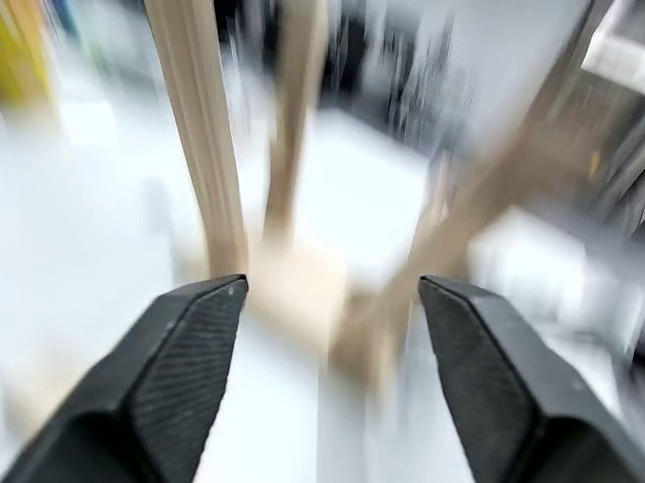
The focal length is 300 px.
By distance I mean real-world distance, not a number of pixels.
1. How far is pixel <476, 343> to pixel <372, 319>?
18.6 centimeters.
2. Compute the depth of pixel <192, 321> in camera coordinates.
6.6 centimeters.
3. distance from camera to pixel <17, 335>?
20.9 centimeters.
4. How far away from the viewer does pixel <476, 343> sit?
6.4 centimeters.
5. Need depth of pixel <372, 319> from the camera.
24.8 centimeters.
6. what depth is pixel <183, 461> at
6.2 centimeters.
